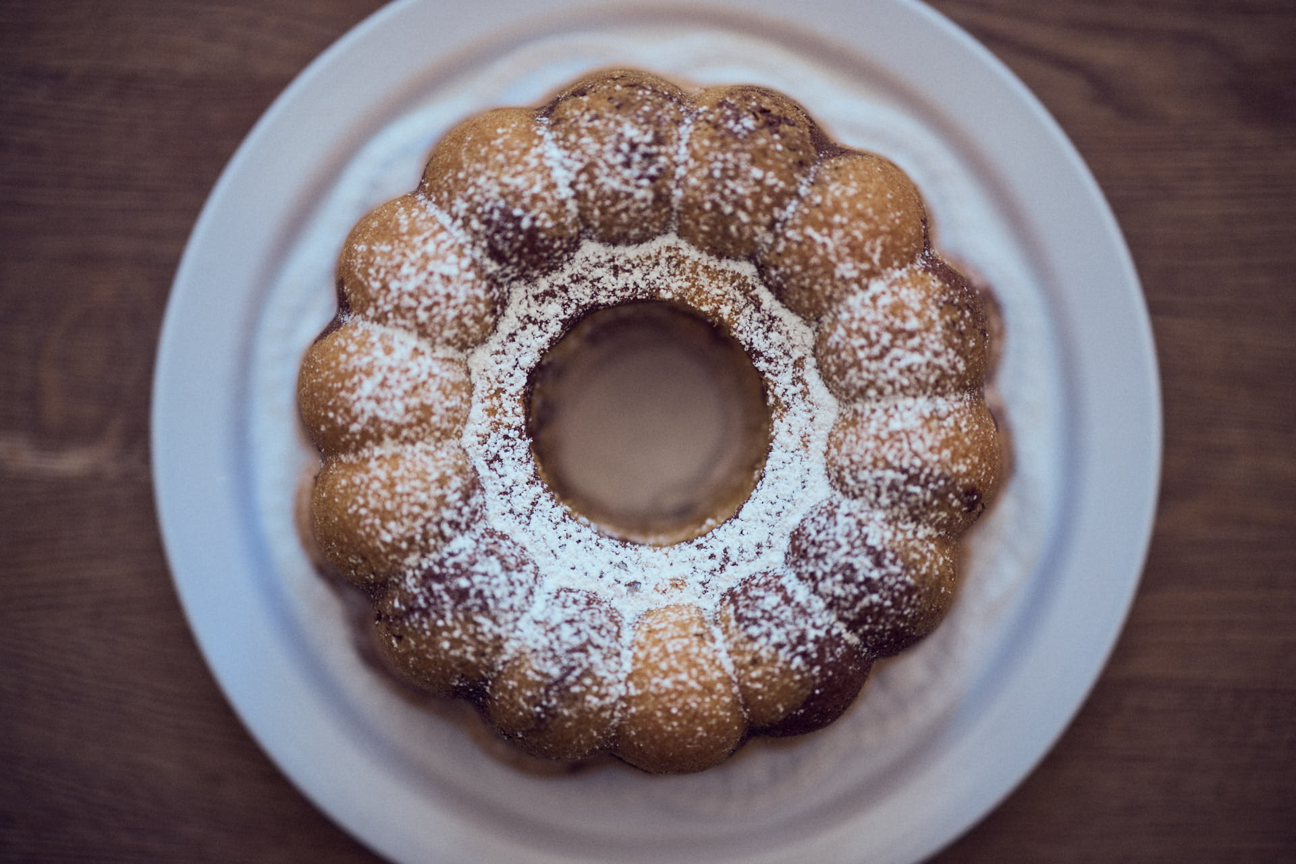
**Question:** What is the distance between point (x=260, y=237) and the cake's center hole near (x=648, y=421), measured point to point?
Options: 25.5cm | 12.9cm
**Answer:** 12.9cm

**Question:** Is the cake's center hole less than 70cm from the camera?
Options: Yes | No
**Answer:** Yes

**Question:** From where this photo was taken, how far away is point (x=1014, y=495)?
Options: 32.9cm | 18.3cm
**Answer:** 32.9cm

